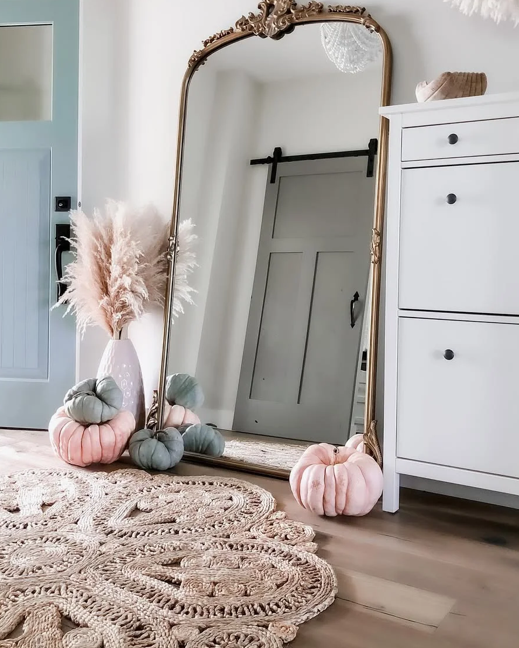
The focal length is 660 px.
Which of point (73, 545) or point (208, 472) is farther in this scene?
point (208, 472)

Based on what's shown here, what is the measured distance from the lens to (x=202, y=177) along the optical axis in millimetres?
2456

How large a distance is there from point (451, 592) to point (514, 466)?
40 centimetres

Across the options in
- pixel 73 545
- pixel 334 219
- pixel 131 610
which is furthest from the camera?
pixel 334 219

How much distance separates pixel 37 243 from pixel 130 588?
1864 mm

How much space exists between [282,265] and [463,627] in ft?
4.18

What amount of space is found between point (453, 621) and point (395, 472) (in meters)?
0.60

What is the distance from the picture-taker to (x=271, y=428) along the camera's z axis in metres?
2.21

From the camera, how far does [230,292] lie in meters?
2.31

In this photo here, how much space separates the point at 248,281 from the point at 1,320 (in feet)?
4.07

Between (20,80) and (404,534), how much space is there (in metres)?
2.41

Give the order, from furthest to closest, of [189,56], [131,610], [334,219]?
[189,56], [334,219], [131,610]

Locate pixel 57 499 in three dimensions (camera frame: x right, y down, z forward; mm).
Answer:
(-568, 493, 1854)

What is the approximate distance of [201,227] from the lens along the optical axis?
245 centimetres

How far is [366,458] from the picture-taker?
1.82 meters

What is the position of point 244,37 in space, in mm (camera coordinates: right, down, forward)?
(-56, -1057, 2391)

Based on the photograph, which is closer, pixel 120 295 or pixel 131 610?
pixel 131 610

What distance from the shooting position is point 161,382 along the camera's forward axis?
251cm

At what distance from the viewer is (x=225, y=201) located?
2357 mm

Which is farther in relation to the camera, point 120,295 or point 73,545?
point 120,295

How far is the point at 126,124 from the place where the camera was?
9.09 feet

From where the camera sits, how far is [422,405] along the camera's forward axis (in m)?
1.74

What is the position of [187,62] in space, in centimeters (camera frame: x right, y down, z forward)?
(-29, -105, 260)
